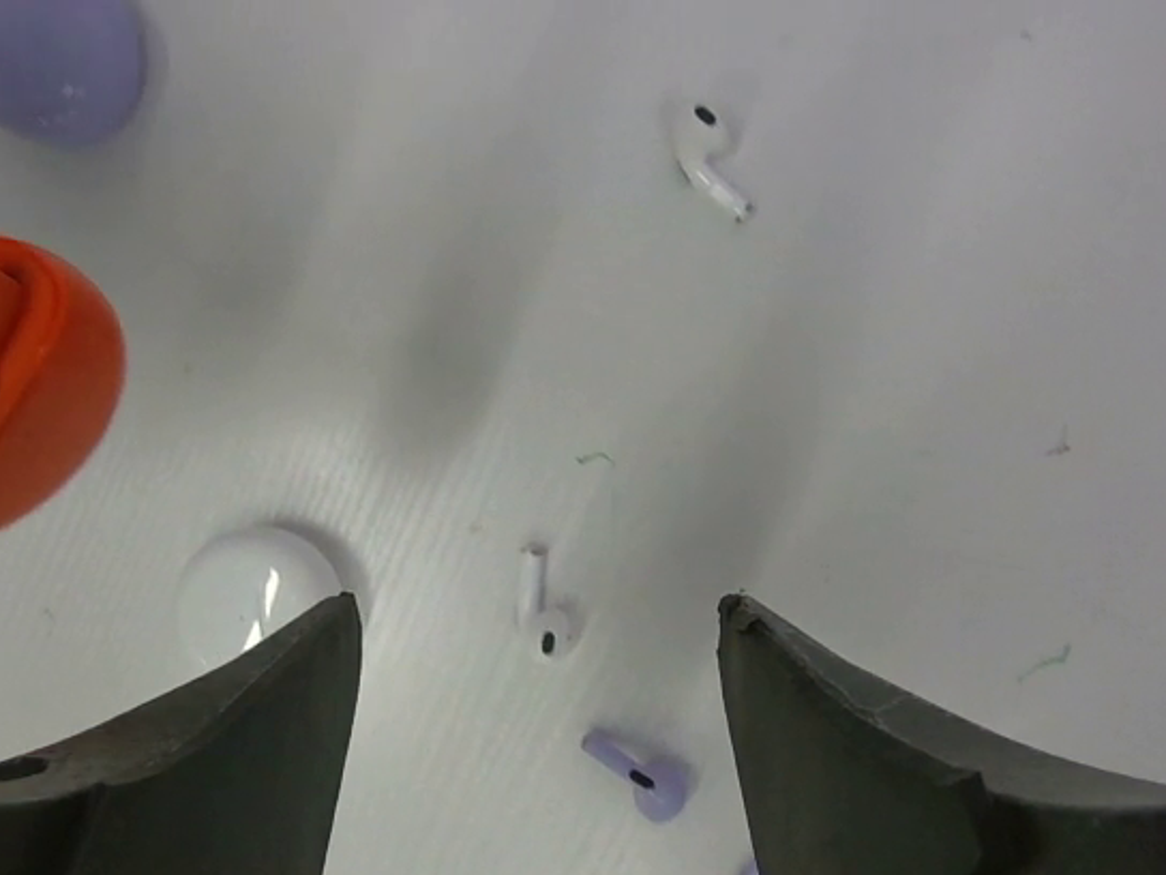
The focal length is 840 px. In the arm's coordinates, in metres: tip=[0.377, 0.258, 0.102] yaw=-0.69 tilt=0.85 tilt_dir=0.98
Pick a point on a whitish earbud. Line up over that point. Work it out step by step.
Whitish earbud: pixel (704, 138)
Where the gripper would land: (577, 561)
Error right in the picture ≈ 0.034 m
Error up in the picture ≈ 0.111 m
Picture right, in the arm's axes = (cos(yaw), sin(yaw)) = (cos(-0.69), sin(-0.69)) = (0.771, -0.637)
Picture up, in the arm's axes = (-sin(yaw), cos(yaw)) = (0.637, 0.771)
Move = error right × picture right + error up × picture up = 0.034 × (0.771, -0.637) + 0.111 × (0.637, 0.771) = (0.097, 0.064) m
Goal = tip + move = (0.377, 0.258) + (0.097, 0.064) = (0.474, 0.322) m
Length of the move = √(0.097² + 0.064²) = 0.116 m
Already lined up (within 0.02 m)? 0.116 ≥ 0.02, so no
